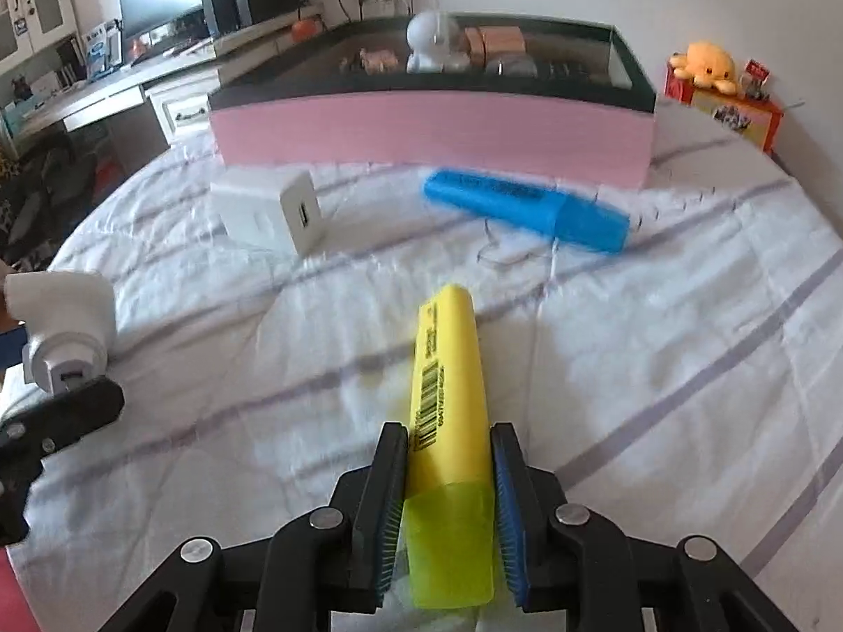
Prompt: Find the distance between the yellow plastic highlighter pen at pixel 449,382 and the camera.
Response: 11.7 cm

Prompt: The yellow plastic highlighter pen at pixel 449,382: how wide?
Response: 2.1 cm

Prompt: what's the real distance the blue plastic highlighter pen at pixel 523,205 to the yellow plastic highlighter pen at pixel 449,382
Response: 9.9 cm

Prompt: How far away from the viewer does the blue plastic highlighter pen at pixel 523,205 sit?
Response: 18.0 cm

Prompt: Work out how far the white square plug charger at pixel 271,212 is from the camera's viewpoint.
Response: 17.0 cm

